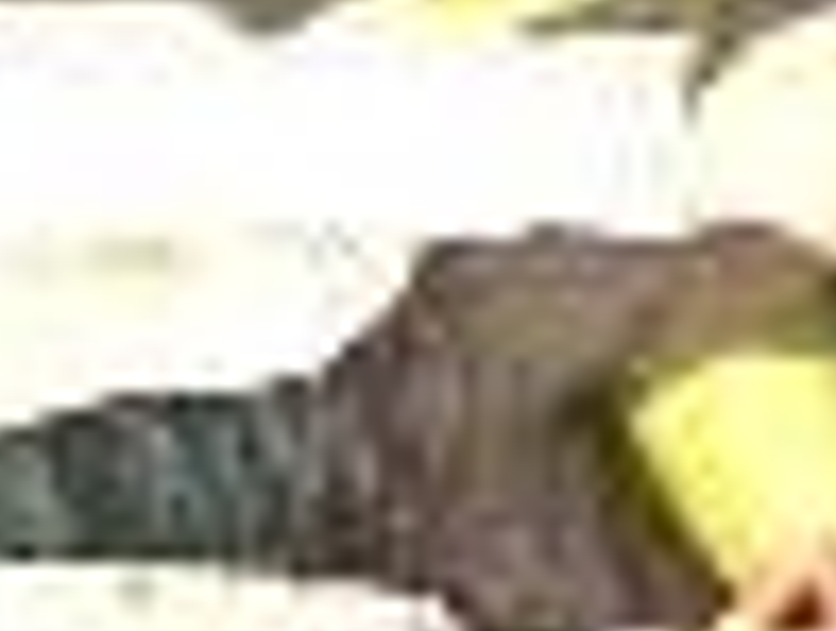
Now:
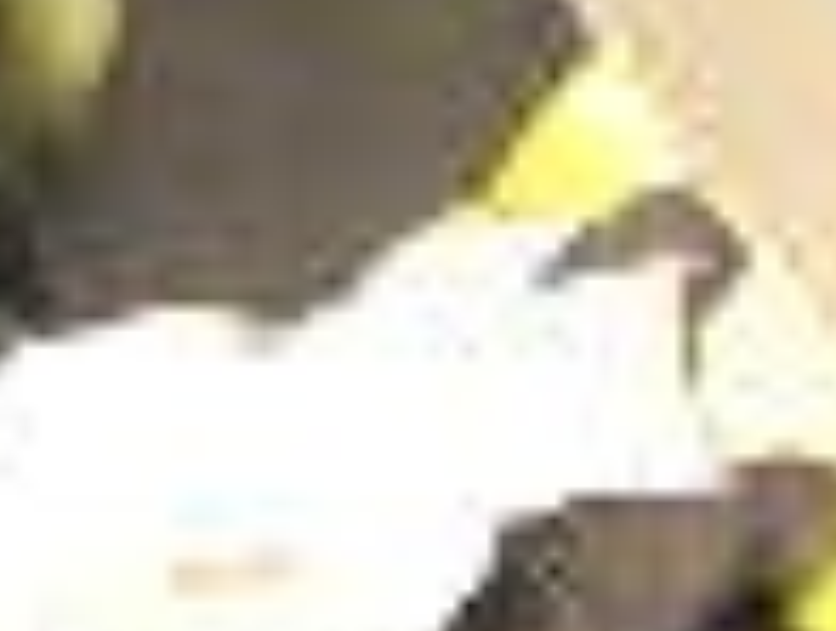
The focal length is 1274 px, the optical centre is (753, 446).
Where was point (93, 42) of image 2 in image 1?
out of view
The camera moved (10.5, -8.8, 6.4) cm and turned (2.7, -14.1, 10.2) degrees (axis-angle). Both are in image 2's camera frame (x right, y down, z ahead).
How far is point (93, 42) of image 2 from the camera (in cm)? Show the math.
Same point in image 1: out of view, so can't triangulate
Depth by eye ≈ 240.0 cm
